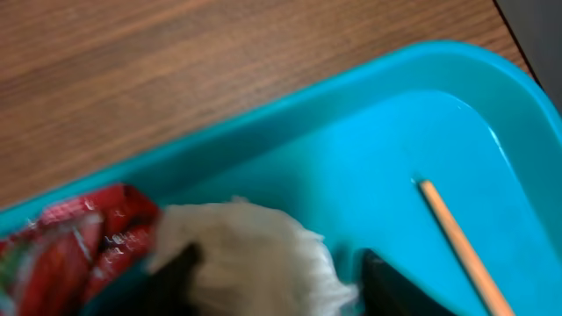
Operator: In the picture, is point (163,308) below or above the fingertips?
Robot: Point (163,308) appears below the fingertips in the picture.
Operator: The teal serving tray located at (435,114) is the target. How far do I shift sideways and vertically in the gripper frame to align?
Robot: In the end effector's frame, pointing the fingers straight at the teal serving tray located at (435,114) calls for a shift of 68 mm to the right and 35 mm up.
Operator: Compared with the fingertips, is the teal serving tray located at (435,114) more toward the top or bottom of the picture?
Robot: The teal serving tray located at (435,114) is closer to the top edge than the fingertips.
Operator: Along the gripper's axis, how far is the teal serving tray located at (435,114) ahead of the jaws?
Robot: Around 49 mm to go.
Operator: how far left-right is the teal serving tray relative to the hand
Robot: Roughly 68 mm to the right for the teal serving tray.
